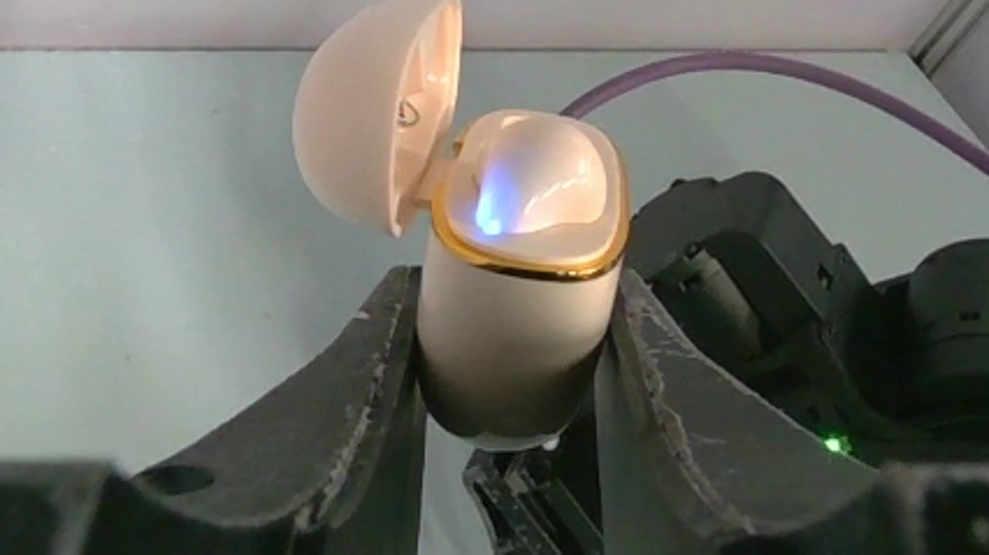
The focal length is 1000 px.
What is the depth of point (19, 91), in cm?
58.8
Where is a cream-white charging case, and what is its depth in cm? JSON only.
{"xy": [516, 305], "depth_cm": 10.6}
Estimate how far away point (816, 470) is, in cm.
7.7
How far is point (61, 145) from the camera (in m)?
0.573
